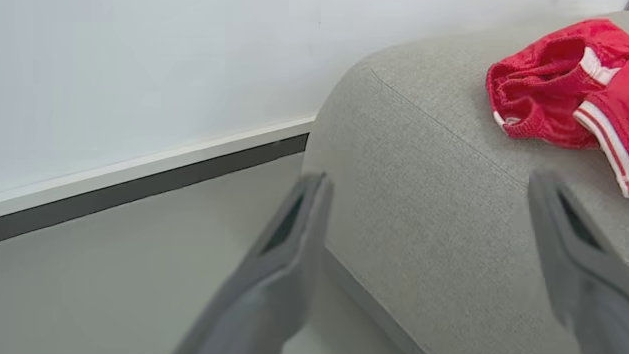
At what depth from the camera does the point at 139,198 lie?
77.1 cm

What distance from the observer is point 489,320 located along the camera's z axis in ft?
1.392

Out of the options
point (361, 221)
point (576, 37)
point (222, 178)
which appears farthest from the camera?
point (222, 178)

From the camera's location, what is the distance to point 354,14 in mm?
798

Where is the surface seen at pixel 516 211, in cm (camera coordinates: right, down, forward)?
(17.3, 3.1, 39.9)

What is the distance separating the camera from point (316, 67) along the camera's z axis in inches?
32.48

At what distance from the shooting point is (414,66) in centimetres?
51.4

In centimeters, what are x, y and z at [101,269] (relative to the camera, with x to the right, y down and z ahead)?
(-25.9, 11.4, 67.2)

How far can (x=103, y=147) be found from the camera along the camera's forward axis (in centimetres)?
69.5

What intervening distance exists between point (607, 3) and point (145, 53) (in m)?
1.385

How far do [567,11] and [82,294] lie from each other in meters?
1.277

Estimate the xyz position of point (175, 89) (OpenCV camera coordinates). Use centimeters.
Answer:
(-18.3, -11.9, 70.0)

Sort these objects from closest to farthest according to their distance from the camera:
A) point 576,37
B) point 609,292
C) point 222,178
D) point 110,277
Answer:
point 609,292, point 576,37, point 110,277, point 222,178

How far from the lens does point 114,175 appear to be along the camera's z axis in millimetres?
715

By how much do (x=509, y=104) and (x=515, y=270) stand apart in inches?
5.89

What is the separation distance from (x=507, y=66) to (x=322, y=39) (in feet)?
1.326

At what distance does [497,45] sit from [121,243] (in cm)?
55.0

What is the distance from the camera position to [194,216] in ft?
2.509

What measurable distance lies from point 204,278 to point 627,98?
0.546 meters

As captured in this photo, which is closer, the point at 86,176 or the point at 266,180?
the point at 86,176

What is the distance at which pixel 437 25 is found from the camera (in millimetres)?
935

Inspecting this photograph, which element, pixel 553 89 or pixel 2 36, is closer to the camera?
pixel 553 89

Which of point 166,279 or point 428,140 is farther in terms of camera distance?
point 166,279
